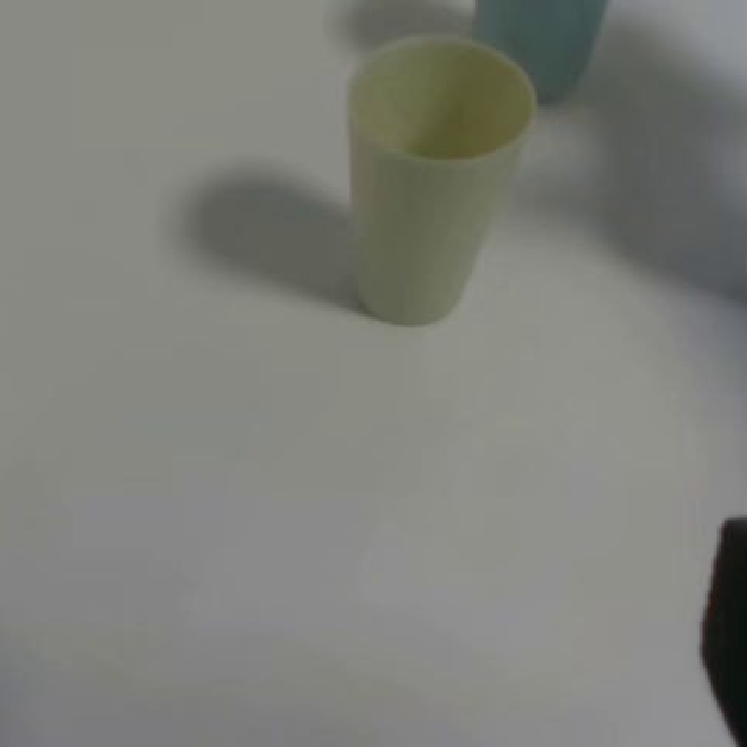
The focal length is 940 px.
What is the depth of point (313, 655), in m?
0.29
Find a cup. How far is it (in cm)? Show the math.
Location: (439, 108)
Endpoints: (442, 38), (442, 316)
Span in pixels = 316 - 38 = 278 px
Real span ≈ 10.5 cm
Distance = focal length * real span / span in pixels = 940 * 10.5 / 278 = 35.5 cm
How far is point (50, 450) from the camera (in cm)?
33.3
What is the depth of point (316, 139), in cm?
44.1
